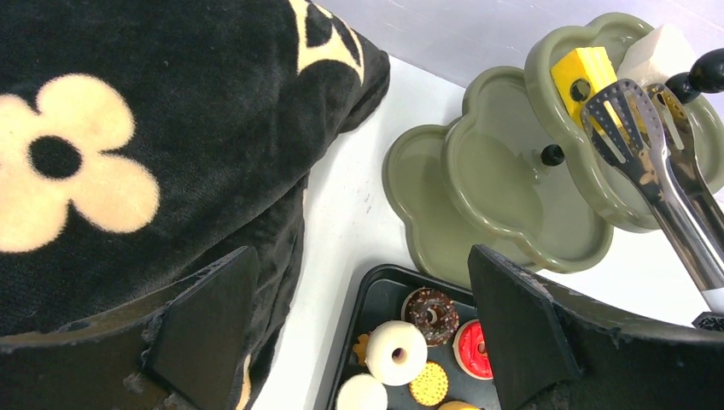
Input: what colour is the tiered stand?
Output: It's olive green.
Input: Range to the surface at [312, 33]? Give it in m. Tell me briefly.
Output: Around 0.325 m.
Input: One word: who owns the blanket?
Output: Unknown; the photo can't show that.
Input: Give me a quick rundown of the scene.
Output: A dark fuzzy blanket with a flower pattern is bunched up on the left of a white surface. To the right is a tiered stand with scalloped trays, with tongs and block-shaped pieces at its top. Below it, a dark tray of toy-like sweets sits between the gripper's two black fingers.
